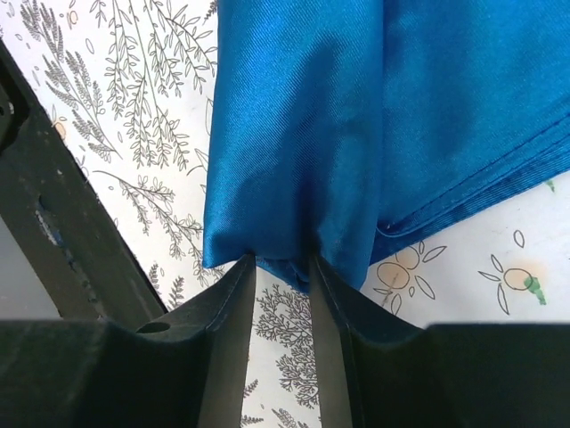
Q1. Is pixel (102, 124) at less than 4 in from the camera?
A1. Nope.

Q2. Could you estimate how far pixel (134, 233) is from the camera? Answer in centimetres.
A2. About 20.7 cm.

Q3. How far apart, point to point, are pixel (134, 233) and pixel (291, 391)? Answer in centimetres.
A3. About 12.7 cm.

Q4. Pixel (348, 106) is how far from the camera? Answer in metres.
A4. About 0.104 m.

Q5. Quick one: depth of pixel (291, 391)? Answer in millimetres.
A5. About 186 mm.

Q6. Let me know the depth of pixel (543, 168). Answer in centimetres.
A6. About 10.5 cm.

